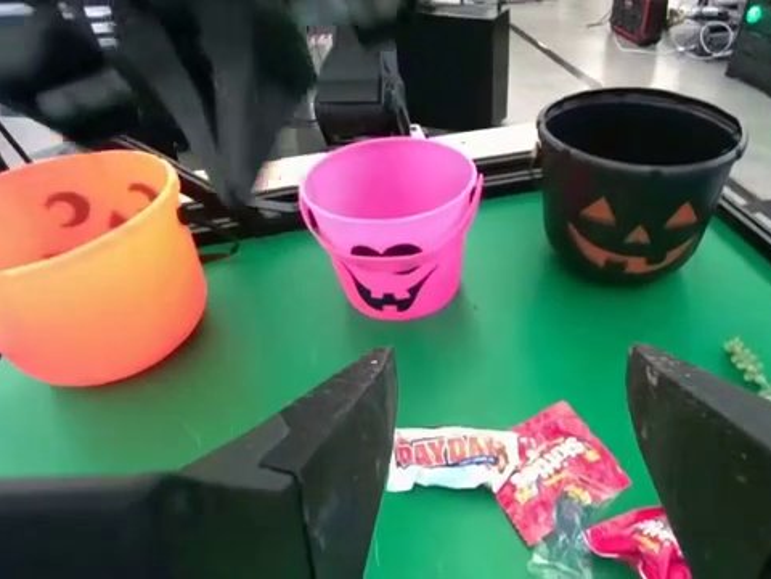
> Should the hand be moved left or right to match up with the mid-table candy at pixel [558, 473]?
right
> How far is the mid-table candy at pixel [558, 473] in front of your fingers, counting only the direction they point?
18.4 cm
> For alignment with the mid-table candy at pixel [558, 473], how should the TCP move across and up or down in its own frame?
5.5 cm to the right, then 18.2 cm down
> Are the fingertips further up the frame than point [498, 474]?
yes
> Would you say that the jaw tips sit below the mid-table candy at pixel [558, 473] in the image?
no
